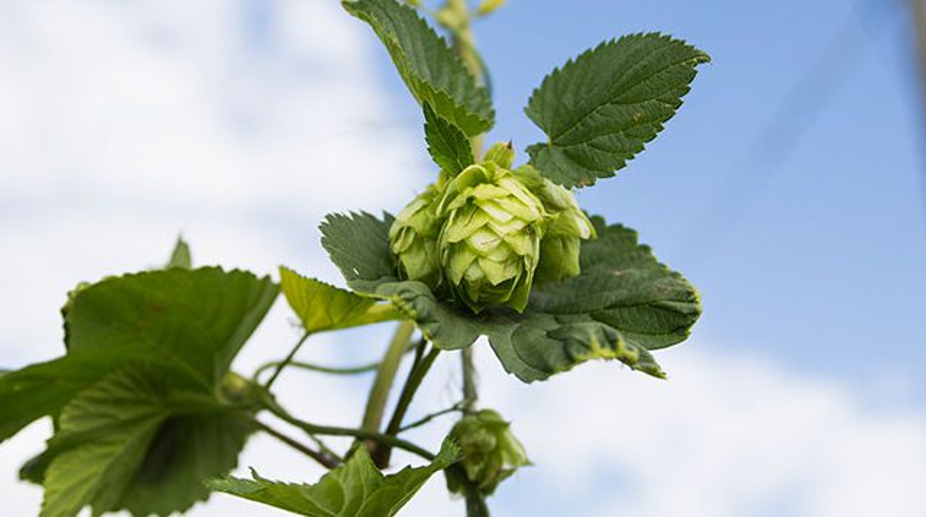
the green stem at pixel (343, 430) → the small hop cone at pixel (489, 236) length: 12 cm
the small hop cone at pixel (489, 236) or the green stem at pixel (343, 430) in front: the small hop cone
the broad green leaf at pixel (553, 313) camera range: 39 cm
